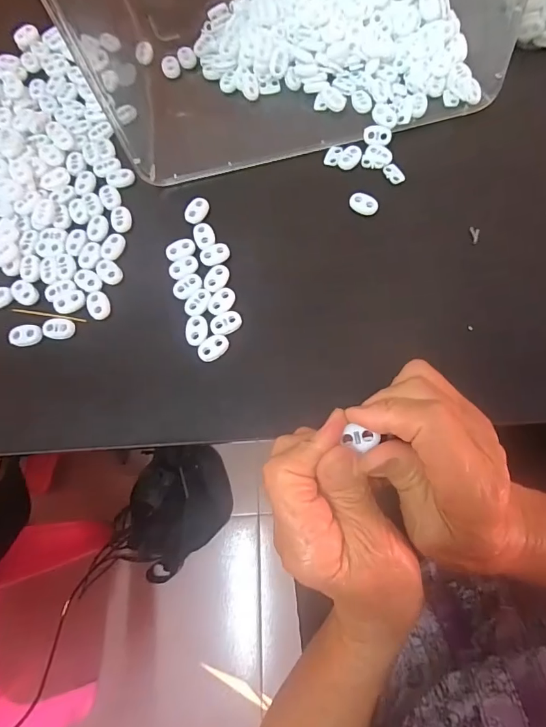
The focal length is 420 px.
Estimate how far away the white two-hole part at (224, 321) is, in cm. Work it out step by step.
Edges: (210, 323), (242, 323)
Real span ≈ 2.3 cm
Span in the image = 242 - 210 = 32 px
Distance from the camera = focal length × real span / span in the image = 420 × 2.3 / 32 = 30.2 cm
